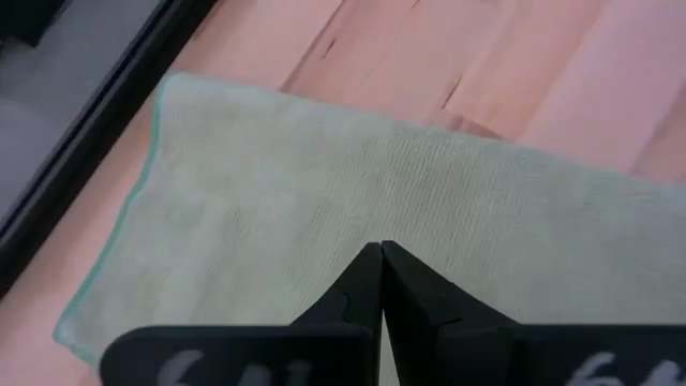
Question: Measure how far point (511, 216) and point (151, 127) are from each other.
1. 0.339 m
2. 0.149 m
3. 0.225 m
4. 0.512 m
Answer: 3

Question: the depth at point (89, 358)?
1. 0.846 m
2. 0.410 m
3. 0.198 m
Answer: 3

Question: Can you tell if point (421, 277) is more than 0.056 m away from the camera?
1. No
2. Yes
Answer: 2

Question: Give the depth of point (114, 218) relative to the camera.
1. 0.053 m
2. 0.108 m
3. 0.221 m
4. 0.026 m
Answer: 3

Question: Camera distance of point (619, 180)?
1. 0.138 m
2. 0.066 m
Answer: 1

Question: Camera distance of point (58, 152)?
1. 0.106 m
2. 0.495 m
3. 0.229 m
4. 1.068 m
Answer: 3

Question: What distance separates point (151, 127) from the camera?
1. 0.232 m
2. 0.118 m
3. 0.060 m
4. 0.454 m
Answer: 1

Question: how far away is point (511, 216) from the camera in this shot
1. 0.473 m
2. 0.147 m
3. 0.264 m
4. 0.849 m
Answer: 2

